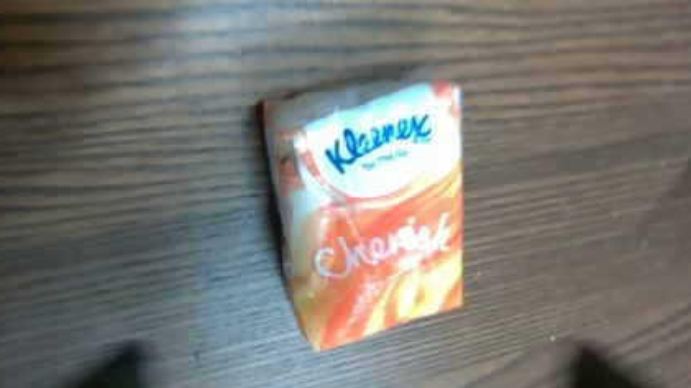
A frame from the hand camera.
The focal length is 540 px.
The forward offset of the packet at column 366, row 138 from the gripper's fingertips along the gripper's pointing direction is 0.055 m.
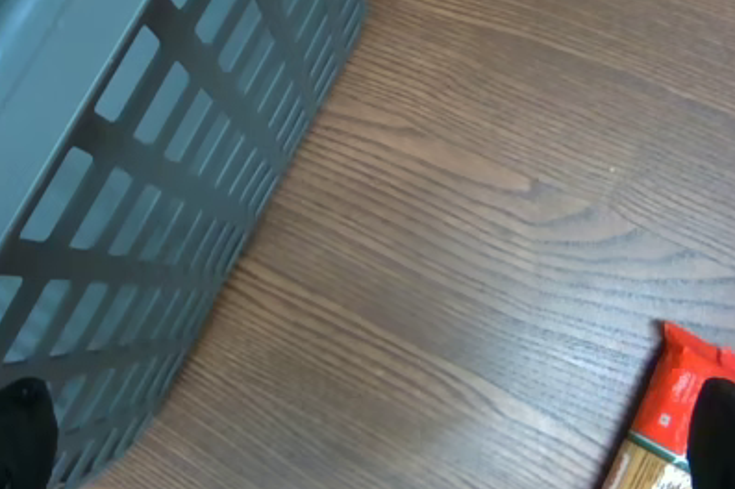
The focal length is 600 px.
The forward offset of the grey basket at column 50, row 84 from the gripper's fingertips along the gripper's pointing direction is 0.043 m.
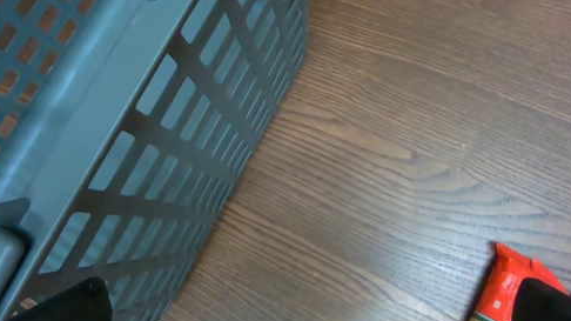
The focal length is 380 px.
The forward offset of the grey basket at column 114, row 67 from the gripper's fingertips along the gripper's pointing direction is 0.048 m.
